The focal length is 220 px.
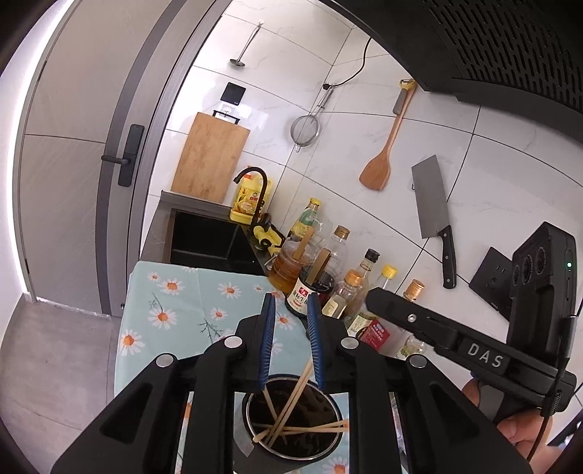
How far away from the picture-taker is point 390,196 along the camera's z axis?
0.532 m

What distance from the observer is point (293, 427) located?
0.202 meters

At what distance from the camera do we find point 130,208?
2.763 ft

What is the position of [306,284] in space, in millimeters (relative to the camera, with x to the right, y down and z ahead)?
(34, 100, 554)

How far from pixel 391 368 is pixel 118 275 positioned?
4.389 feet

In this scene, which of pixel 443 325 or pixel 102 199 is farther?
pixel 102 199

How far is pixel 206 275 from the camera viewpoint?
22.55 inches

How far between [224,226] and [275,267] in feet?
1.421

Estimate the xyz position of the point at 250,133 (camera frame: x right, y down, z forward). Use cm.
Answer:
(-18.8, -49.2, 90.7)

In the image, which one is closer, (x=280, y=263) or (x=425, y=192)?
(x=425, y=192)

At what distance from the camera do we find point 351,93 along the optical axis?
71.1 centimetres

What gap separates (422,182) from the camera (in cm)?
44.0

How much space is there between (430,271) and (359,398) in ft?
1.480

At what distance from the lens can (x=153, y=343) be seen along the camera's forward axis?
318 millimetres

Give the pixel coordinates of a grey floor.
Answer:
(54, 364)

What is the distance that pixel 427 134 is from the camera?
1.450 feet

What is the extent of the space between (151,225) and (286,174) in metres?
0.642

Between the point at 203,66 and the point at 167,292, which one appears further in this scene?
the point at 203,66
